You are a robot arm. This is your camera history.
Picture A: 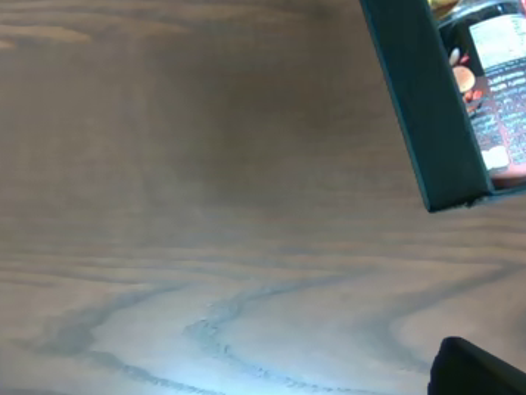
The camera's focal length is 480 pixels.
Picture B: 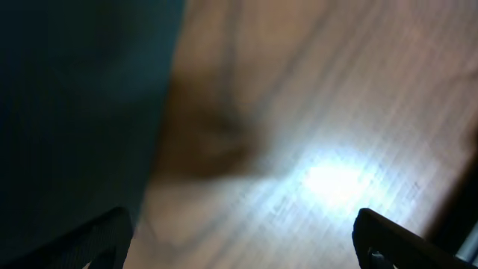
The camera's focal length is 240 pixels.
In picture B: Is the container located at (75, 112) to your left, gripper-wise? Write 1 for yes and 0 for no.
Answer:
1
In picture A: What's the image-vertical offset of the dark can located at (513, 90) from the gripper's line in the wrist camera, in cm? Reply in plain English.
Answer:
A correction of 1.0 cm up.
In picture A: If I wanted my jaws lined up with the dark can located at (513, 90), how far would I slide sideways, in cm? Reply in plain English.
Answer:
About 16.1 cm to the right, I think.
